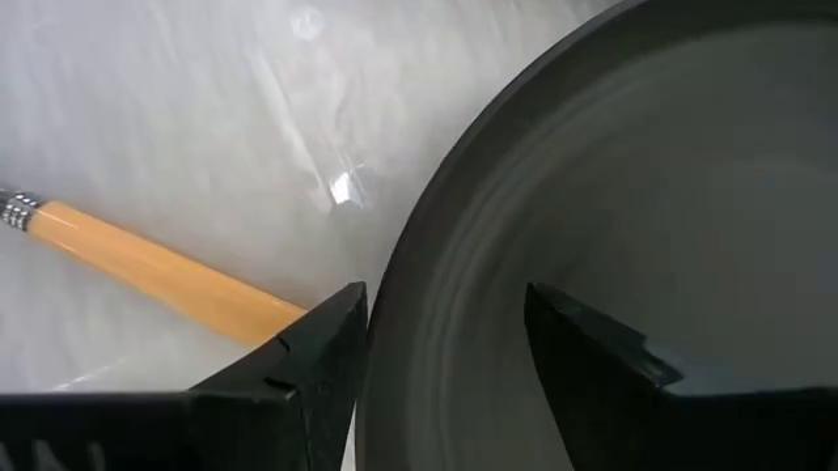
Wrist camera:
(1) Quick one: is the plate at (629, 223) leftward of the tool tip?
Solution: nope
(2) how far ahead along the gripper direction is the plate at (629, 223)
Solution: 36 millimetres
